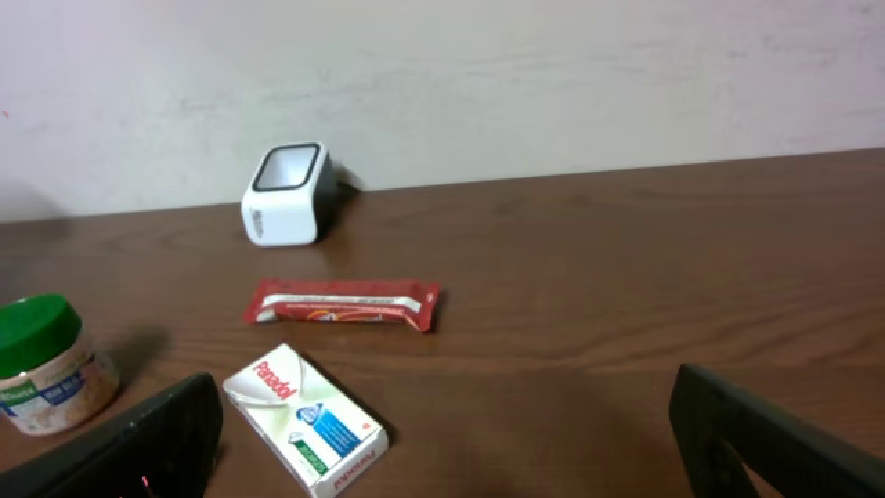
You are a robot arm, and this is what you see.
Which way is the box near (324, 436) from the hand, and how far along each of the hand's axes?
A. right by 6.8 cm / down by 13.9 cm / forward by 12.1 cm B. left by 6.8 cm / down by 13.9 cm / forward by 12.1 cm C. left by 6.8 cm / up by 13.9 cm / forward by 12.1 cm D. right by 6.8 cm / up by 13.9 cm / forward by 12.1 cm
B.
Gripper needs to go left or right to reach the green lid near (42, 323)?
A. right B. left
B.
How far should I advance the hand so its fingertips are level with the green lid near (42, 323)?
A. 17.5 cm B. 29.6 cm
A.
